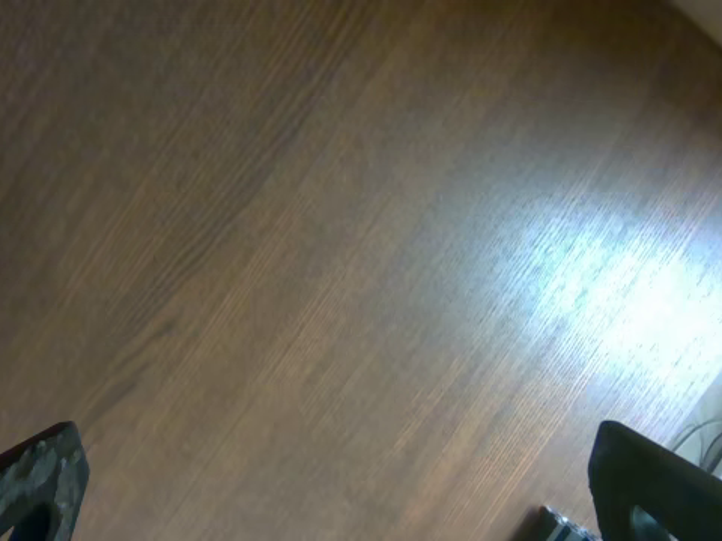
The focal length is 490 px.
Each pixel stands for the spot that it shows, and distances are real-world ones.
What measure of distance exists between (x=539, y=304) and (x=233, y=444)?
246mm

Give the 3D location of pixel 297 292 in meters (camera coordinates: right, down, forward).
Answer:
(-0.045, 0.015, 0.340)

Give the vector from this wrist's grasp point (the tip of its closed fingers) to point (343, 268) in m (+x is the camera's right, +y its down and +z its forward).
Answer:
(-0.008, -0.036, 0.248)

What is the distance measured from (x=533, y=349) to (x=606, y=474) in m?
0.295

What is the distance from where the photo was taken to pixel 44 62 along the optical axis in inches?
11.67

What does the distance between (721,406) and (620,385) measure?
1.263 meters

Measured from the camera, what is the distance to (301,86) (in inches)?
12.71

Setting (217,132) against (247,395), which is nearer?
(217,132)

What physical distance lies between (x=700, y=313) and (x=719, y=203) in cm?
8.6

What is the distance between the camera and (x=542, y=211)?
360 millimetres

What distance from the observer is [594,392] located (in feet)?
1.266

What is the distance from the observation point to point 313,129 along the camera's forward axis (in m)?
0.328

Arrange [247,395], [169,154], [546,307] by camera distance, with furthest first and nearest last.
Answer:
[546,307], [247,395], [169,154]

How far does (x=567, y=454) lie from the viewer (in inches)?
15.34

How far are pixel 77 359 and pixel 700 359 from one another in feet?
1.535

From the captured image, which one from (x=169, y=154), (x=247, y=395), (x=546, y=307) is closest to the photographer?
(x=169, y=154)

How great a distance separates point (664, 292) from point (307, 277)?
27.5 centimetres

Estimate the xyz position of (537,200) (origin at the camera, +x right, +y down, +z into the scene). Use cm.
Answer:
(12.8, -5.1, 35.8)

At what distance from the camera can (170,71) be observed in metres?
0.309

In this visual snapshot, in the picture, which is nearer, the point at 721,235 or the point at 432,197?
the point at 432,197

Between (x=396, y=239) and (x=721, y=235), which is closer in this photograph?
(x=396, y=239)

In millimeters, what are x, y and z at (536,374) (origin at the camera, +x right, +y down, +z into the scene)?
(133, 79, 376)

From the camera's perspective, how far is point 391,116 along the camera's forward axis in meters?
0.334

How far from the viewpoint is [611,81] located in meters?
0.355

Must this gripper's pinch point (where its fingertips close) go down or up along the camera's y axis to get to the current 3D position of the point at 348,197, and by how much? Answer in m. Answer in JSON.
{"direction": "up", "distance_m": 0.085}

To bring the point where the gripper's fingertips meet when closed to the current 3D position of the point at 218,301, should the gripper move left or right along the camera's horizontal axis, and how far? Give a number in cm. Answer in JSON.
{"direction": "left", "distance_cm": 9.4}

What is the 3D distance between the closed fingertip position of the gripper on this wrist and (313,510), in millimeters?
306
